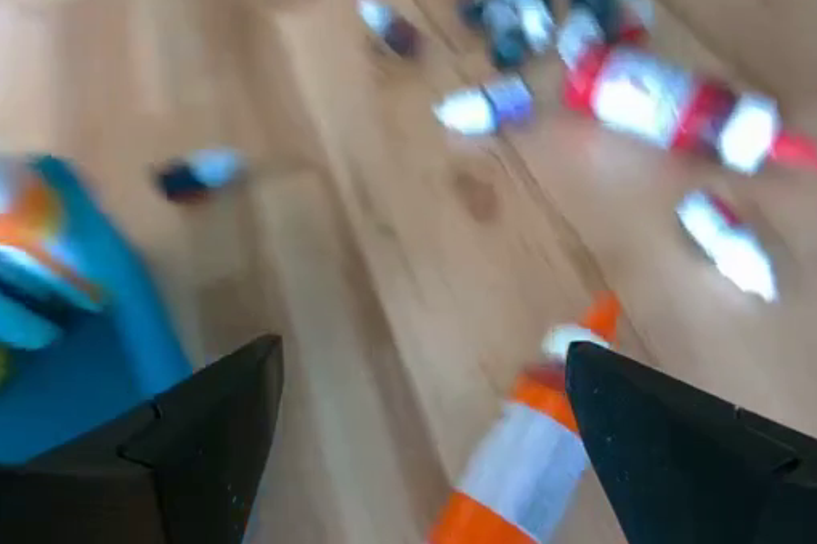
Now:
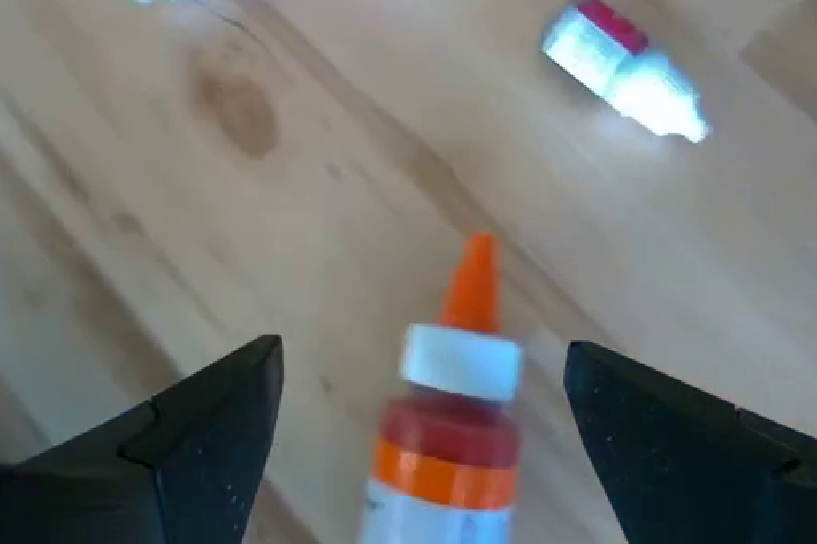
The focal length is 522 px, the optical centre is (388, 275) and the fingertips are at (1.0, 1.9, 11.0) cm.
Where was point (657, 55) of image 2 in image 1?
[748, 233]
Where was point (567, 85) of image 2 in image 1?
[687, 241]
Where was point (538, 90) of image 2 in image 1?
[668, 239]
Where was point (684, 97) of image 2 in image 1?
[762, 262]
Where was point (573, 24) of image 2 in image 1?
[698, 201]
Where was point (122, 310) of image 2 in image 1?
[367, 278]
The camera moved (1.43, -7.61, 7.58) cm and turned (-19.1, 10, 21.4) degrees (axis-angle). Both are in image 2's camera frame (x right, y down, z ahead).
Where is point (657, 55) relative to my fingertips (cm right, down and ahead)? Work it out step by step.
In image 1: (748, 233)
Lens distortion: small
Without the rotation = (748, 233) rotated by (19.1, -10, -21.4) degrees = (591, -58)
Disparity in y = -58 − 55 = -113 px
Pixels from centre = -58 − 275 = -333 px
Depth = (focal length × move down − pixels from centre × move ahead) / disparity = (522 × (-7.61) − (-333) × 7.58) / (-113) = (-3972.42 − (-2524.14)) / (-113) = -1448.28 / (-113) = 12.8 cm
Right of the camera = (x − centre x) × depth / focal length = (657 − 388) × 12.8 / 522 = 6.6 cm
Down from the camera = (y − centre y) × depth / focal length = (55 − 275) × 12.8 / 522 = -5.4 cm
From the fingertips = (right, down, depth) − fingertips = (6.6, -5.4, 12.8) − (1.0, 1.9, 11.0) = (5.6, -7.3, 1.8) cm
Is that point where the fingertips would close? no
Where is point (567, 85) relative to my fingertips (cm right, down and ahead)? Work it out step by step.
In image 1: (687, 241)
Lens distortion: small
Without the rotation = (687, 241) rotated by (19.1, -10, -21.4) degrees = (537, -29)
Disparity in y = -29 − 85 = -114 px
Pixels from centre = -29 − 275 = -304 px
Depth = (focal length × move down − pixels from centre × move ahead) / disparity = (522 × (-7.61) − (-304) × 7.58) / (-114) = (-3972.42 − (-2304.32)) / (-114) = -1668.1 / (-114) = 14.6 cm
Right of the camera = (x − centre x) × depth / focal length = (567 − 388) × 14.6 / 522 = 5.0 cm
Down from the camera = (y − centre y) × depth / focal length = (85 − 275) × 14.6 / 522 = -5.3 cm
From the fingertips = (right, down, depth) − fingertips = (5.0, -5.3, 14.6) − (1.0, 1.9, 11.0) = (4.0, -7.2, 3.6) cm
Is that point where the fingertips would close? no
